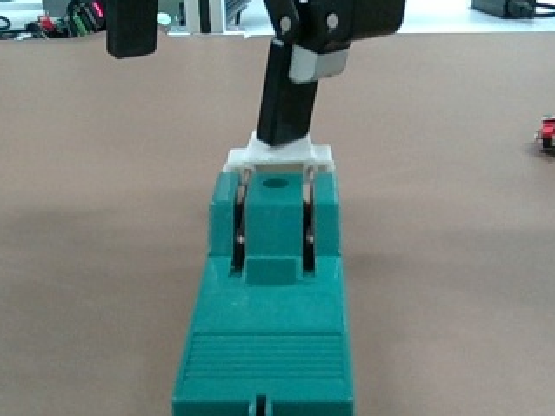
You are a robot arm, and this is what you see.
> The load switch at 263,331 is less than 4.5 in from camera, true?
no
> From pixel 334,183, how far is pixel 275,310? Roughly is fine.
roughly 2 in
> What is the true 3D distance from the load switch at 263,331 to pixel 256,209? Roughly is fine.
roughly 2 in
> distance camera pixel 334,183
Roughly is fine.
roughly 9 in
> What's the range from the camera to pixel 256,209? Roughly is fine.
roughly 8 in
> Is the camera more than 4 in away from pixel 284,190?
yes
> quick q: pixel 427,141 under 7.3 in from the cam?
no
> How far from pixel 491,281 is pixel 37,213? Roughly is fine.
roughly 8 in
